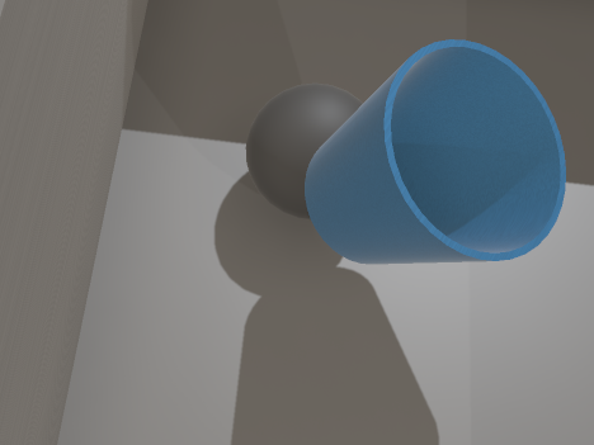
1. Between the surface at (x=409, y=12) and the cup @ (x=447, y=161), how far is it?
That's roughly 161 millimeters.
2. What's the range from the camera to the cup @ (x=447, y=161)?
412 millimeters, roughly.
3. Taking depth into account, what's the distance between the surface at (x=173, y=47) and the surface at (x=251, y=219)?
Estimated: 117 millimeters.
